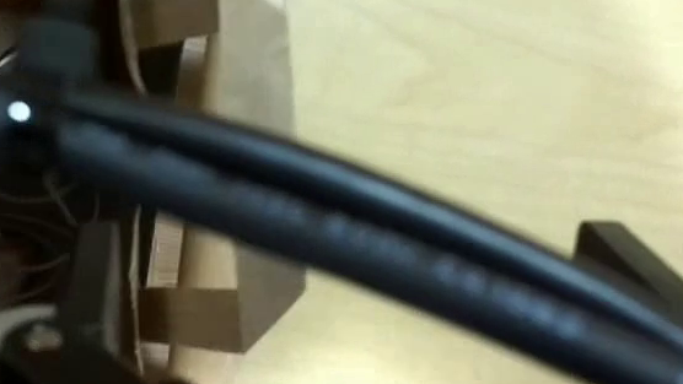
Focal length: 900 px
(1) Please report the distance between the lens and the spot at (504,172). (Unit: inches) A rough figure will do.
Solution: 16 inches, roughly.
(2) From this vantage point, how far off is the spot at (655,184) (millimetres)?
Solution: Depth: 427 millimetres.
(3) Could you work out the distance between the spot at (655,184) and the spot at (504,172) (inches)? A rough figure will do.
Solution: About 3 inches.
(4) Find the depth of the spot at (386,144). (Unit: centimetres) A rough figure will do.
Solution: About 38 centimetres.
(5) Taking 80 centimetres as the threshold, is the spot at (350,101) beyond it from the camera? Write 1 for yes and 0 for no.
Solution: 0
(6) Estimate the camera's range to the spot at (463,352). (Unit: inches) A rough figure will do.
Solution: About 16 inches.
